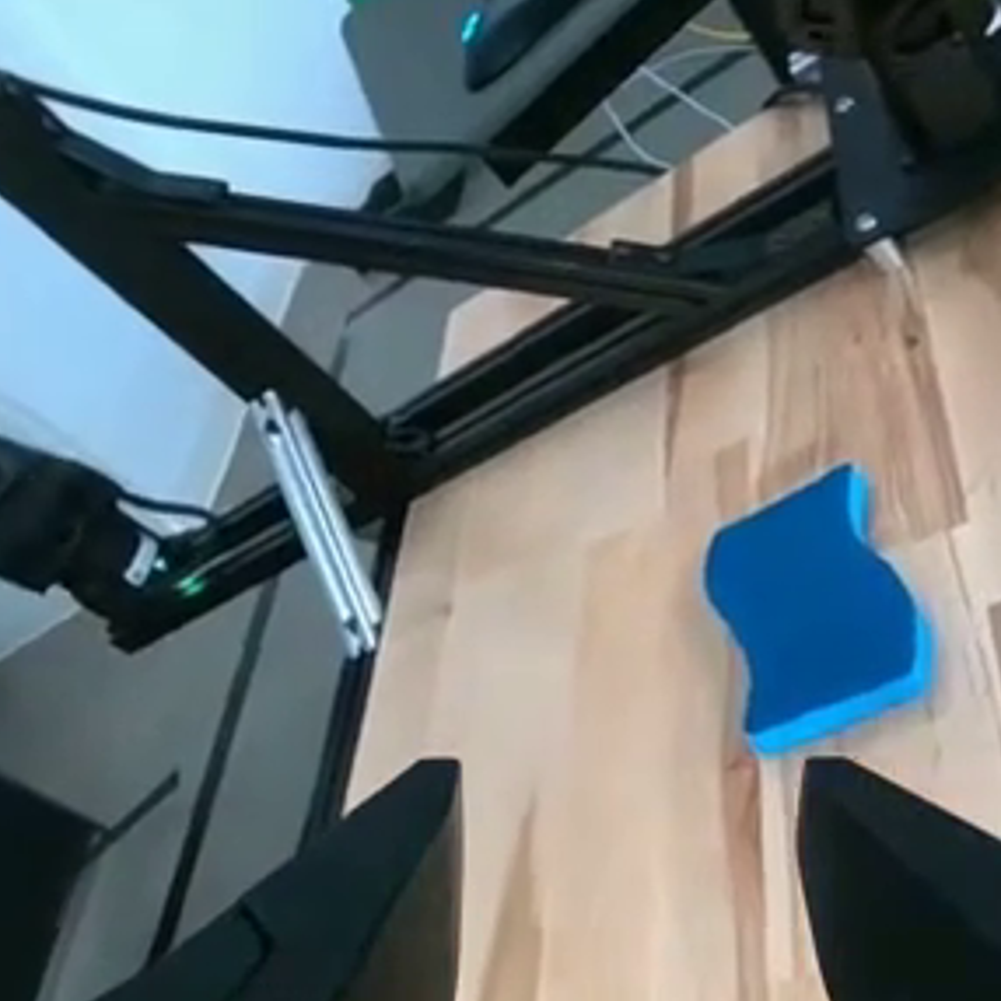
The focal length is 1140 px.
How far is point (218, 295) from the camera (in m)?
0.59
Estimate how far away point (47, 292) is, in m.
3.08
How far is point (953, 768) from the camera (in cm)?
35.5
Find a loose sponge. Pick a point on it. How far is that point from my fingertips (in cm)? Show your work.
Where the fingertips would meet: at (649, 804), depth: about 10.9 cm
Loose sponge: at (820, 607), depth: about 41.1 cm
Ahead = object depth - fingertip depth = 41.1 - 10.9 = 30.2 cm
Right of the fingertips: about 9.1 cm
Down from the fingertips: about -2.0 cm
Total distance = sqrt(ahead^2 + right^2 + down^2) = sqrt(30.2^2 + 9.1^2 + (-2.0)^2) = 31.6 cm
